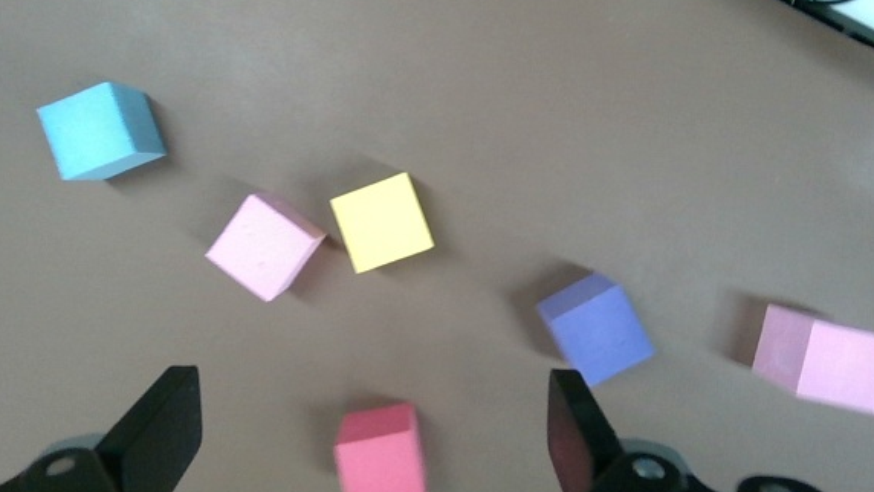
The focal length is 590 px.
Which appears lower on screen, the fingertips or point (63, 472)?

Point (63, 472)

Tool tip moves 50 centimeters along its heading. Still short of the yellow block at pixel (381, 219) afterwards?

No

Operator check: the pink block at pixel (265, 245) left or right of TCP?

Left

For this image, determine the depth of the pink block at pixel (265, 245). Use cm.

45 centimeters

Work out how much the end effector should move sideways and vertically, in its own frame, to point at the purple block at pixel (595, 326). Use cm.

15 centimeters right; 7 centimeters down

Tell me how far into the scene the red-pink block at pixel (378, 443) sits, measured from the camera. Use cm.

45 centimeters

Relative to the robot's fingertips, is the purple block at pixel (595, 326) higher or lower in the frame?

Higher

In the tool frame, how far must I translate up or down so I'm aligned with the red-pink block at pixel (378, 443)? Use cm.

17 centimeters down

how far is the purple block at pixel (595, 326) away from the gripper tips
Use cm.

33 centimeters

